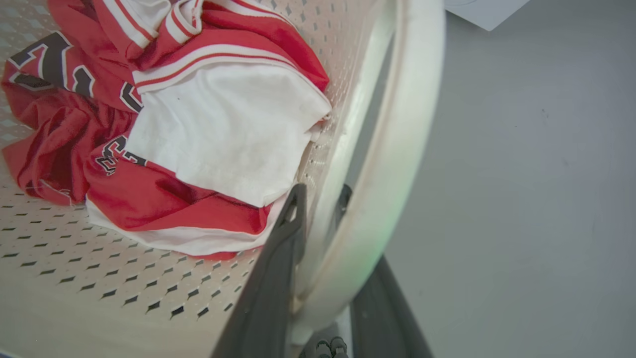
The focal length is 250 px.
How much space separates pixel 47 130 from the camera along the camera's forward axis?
20.3 centimetres

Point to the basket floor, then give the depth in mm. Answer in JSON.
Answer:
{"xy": [100, 258], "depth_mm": 158}

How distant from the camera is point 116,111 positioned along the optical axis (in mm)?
221

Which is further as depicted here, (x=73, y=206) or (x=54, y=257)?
(x=73, y=206)

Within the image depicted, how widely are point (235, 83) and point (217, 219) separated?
110 millimetres

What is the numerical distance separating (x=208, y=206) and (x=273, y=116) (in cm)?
9.2

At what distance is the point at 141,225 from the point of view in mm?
194

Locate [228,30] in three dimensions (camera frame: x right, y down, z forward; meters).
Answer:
(-0.071, -0.120, 0.198)

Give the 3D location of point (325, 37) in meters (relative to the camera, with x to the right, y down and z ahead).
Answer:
(0.008, -0.116, 0.203)

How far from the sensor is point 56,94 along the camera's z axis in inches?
8.67

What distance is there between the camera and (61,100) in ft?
0.72

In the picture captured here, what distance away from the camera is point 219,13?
19.8 cm

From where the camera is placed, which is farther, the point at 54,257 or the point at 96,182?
the point at 96,182

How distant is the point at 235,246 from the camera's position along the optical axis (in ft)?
0.66

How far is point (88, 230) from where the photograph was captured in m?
0.18

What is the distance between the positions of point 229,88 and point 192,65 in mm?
36

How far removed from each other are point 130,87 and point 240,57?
10.8 cm
